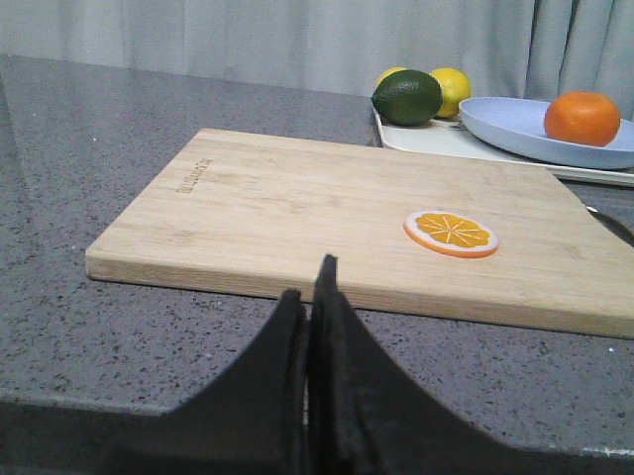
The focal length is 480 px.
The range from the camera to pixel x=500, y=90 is 76.5 cm.
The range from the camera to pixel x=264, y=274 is 25.4 cm.
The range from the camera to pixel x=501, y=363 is 23.3 cm.
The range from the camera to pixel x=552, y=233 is 33.5 cm.
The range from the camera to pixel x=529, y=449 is 18.9 cm.
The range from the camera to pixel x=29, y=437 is 19.1 cm.
